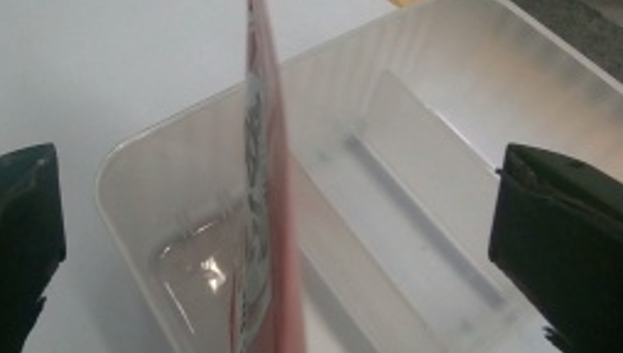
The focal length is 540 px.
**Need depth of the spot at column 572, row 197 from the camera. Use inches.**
roughly 3.3 in

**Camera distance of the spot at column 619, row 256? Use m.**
roughly 0.075 m

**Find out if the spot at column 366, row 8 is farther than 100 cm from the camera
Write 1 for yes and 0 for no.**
0

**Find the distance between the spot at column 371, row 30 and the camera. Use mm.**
roughly 267 mm

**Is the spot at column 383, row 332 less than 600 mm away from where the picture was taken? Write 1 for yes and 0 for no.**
1

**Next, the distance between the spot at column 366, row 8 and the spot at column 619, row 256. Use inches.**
roughly 14.3 in

